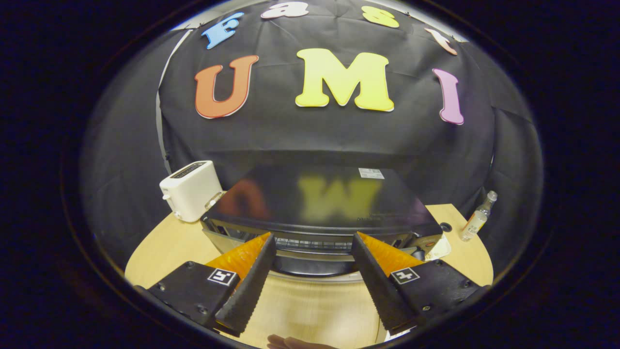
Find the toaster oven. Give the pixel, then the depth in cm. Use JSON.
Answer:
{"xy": [319, 203], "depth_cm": 21.3}

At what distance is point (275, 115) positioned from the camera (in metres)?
0.504

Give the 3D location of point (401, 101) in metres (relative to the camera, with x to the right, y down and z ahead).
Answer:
(0.322, -0.322, 0.443)

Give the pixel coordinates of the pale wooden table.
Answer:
(310,305)

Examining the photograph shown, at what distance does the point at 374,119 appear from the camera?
19.10 inches

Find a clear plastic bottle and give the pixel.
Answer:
(477, 218)

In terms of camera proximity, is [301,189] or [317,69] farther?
[317,69]

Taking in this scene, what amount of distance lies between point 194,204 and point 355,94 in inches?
27.16

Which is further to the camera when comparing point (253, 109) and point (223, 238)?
point (253, 109)

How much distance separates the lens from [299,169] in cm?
33.4

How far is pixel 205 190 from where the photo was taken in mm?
448

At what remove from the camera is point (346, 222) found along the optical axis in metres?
0.174

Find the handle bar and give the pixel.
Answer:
(315, 266)

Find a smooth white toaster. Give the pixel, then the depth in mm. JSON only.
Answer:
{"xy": [191, 190], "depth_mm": 376}

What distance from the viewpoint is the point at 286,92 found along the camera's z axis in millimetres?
470

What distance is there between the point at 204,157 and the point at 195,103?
30.2cm

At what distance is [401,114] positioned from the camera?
462mm

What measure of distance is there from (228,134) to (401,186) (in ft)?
2.014

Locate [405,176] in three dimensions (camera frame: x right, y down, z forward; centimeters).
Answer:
(37.3, -0.4, 56.0)

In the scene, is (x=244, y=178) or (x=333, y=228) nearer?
(x=333, y=228)

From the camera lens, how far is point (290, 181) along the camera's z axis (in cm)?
27.9

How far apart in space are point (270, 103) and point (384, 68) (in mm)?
465
